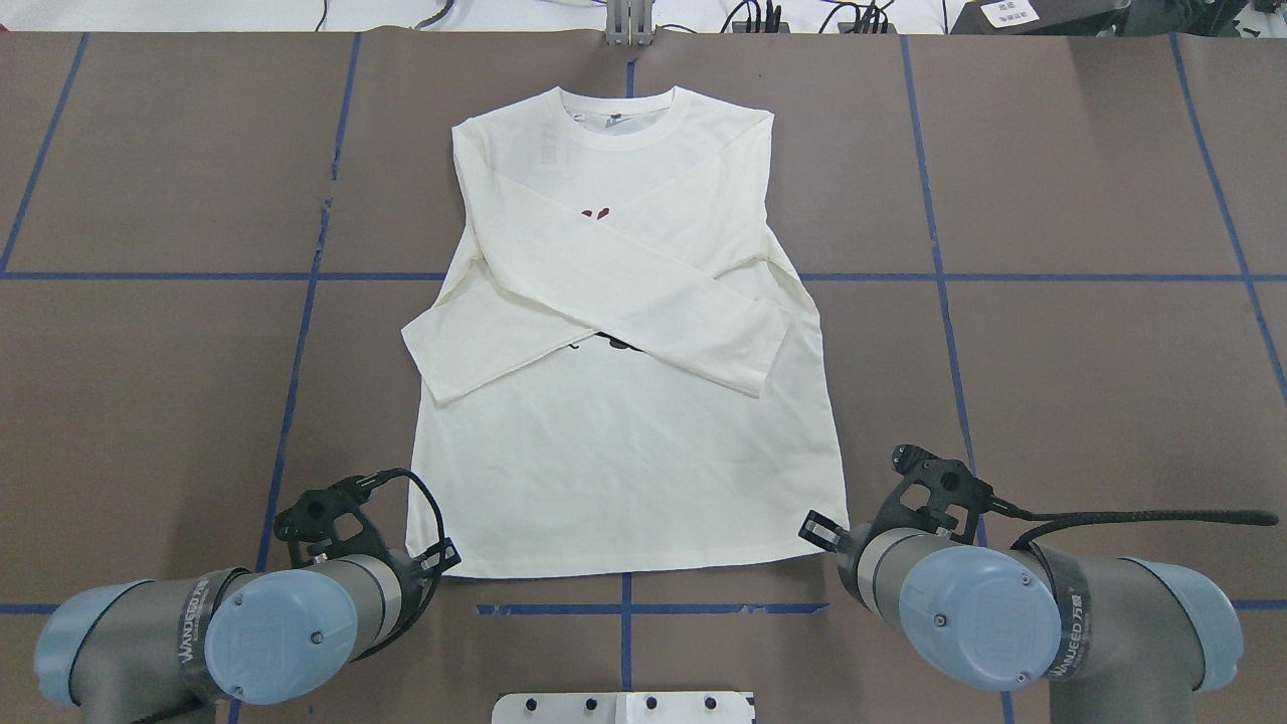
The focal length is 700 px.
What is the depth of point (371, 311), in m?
0.877
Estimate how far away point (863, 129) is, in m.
0.980
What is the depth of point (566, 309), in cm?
86.9
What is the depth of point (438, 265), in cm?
89.9
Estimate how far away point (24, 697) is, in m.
0.711
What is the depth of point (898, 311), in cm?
88.9
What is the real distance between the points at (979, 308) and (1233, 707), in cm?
49.4
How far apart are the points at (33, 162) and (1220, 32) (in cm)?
170.0
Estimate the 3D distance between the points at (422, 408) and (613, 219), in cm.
34.1
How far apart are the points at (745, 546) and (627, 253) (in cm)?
38.8
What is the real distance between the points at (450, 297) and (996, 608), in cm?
69.3
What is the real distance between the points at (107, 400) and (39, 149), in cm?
39.4
